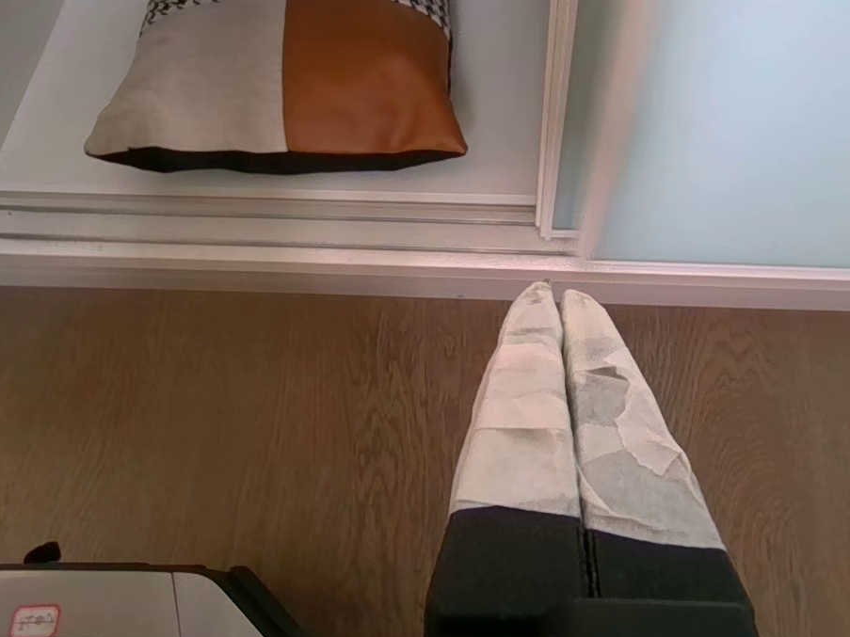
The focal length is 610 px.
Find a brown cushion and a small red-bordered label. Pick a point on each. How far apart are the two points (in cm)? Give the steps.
Brown cushion: pixel (276, 86), depth ≈ 68.2 cm
Small red-bordered label: pixel (38, 617), depth ≈ 42.6 cm
Difference across the image ≈ 49.0 cm
Depth difference = 68.2 - 42.6 = 25.6 cm
Straight-line distance = √(difference across the image² + depth difference²) = √(49.0² + 25.6²) = 55.3 cm
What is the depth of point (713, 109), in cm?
53.7
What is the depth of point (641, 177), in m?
0.614
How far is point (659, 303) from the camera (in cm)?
79.2
